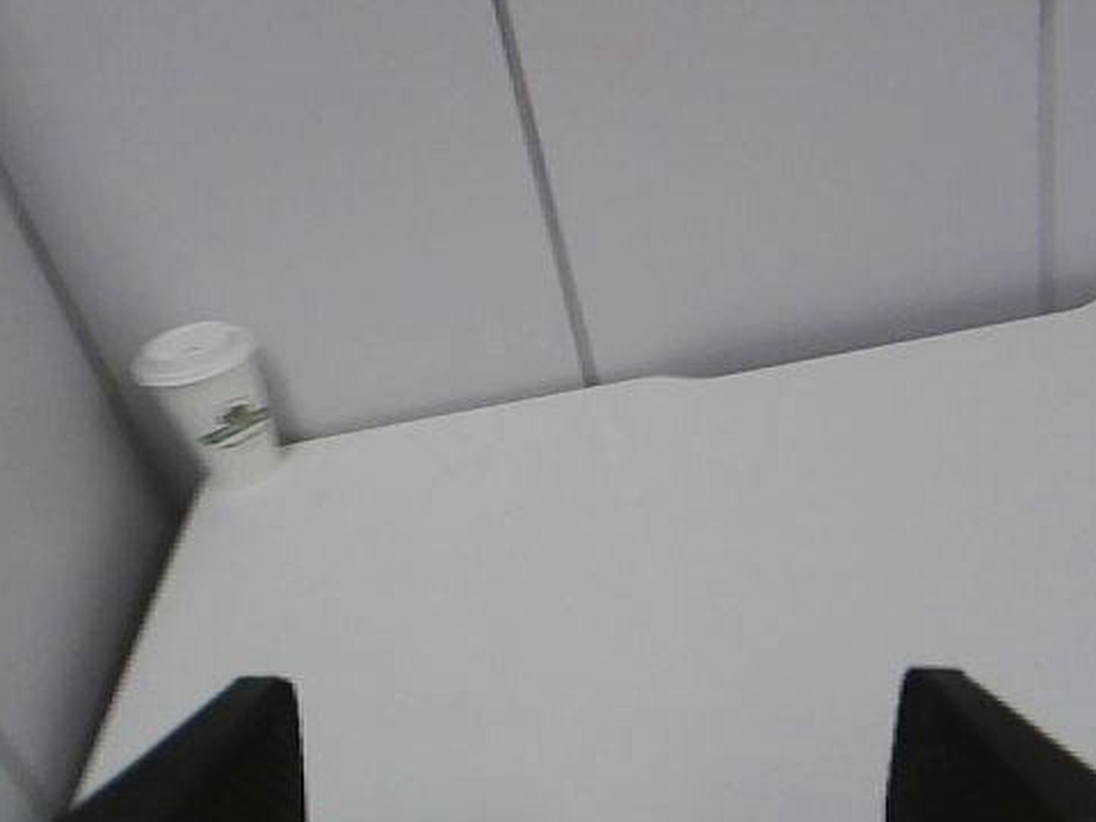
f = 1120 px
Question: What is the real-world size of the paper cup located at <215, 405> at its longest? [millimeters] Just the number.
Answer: 138

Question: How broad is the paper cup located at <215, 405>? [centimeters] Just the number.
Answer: 8.2

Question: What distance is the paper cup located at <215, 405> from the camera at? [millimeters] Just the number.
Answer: 912

